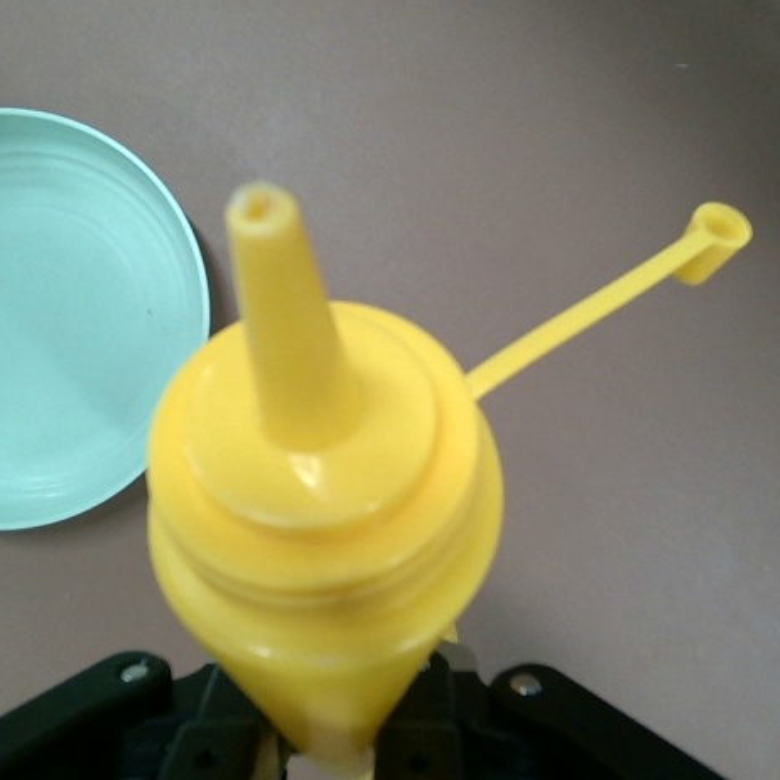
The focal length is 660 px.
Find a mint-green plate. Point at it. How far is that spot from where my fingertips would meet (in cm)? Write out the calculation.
Where the fingertips would meet: at (363, 615), depth ≈ 16.4 cm
Mint-green plate: at (36, 306), depth ≈ 32.7 cm
Ahead = object depth - fingertip depth = 32.7 - 16.4 = 16.3 cm
Right of the fingertips ≈ -17.6 cm
Down from the fingertips ≈ -9.6 cm
Total distance = √(ahead² + right² + down²) = √(16.3² + (-17.6)² + (-9.6)²) = 25.8 cm
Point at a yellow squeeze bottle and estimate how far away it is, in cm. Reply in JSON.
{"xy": [325, 476], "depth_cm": 7.1}
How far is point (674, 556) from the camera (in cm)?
33.3
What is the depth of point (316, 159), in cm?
33.6
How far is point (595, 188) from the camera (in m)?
0.337
